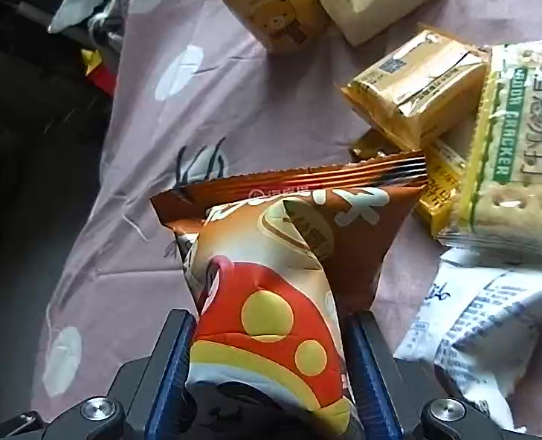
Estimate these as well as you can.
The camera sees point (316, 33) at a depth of 357 mm.
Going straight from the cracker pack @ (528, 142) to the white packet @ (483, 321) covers 81 mm.
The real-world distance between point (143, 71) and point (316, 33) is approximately 256 mm.
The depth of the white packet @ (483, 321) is 151 mm.
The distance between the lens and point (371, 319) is 110 mm.
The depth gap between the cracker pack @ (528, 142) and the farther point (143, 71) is 349 mm.
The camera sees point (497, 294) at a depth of 156 mm.
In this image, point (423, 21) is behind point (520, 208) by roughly 123 mm.
